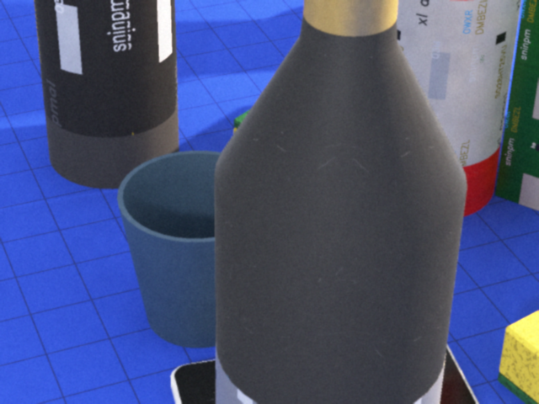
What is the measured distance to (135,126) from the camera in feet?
2.704

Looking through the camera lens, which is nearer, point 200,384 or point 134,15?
point 200,384

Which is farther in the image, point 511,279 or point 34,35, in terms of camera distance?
point 34,35

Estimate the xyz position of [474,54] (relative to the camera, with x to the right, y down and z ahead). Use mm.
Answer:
(120, -86, 757)

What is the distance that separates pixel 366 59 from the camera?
1.341 feet

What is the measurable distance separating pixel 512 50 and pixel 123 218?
0.263 meters

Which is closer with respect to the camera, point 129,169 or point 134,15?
point 134,15

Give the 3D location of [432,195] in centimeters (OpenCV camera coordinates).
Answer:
(5.4, -0.2, 42.6)

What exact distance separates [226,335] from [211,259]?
206 millimetres

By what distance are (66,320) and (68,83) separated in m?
0.156

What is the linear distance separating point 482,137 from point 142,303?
9.10 inches

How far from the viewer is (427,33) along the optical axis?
750 mm

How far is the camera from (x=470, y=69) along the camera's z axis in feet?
2.500

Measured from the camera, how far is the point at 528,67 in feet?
2.578

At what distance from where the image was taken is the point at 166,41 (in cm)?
81.1

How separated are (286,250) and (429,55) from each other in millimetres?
361

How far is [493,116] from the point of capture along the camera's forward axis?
79.4 cm

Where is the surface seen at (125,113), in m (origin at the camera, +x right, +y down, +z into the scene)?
(-0.090, -0.056, 0.816)

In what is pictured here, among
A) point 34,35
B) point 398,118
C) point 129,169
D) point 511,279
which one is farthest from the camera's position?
point 34,35

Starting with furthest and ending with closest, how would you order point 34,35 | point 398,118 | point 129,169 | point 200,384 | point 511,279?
point 34,35 > point 129,169 > point 511,279 > point 200,384 > point 398,118

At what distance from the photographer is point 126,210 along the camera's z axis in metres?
0.685

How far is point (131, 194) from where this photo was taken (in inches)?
28.05
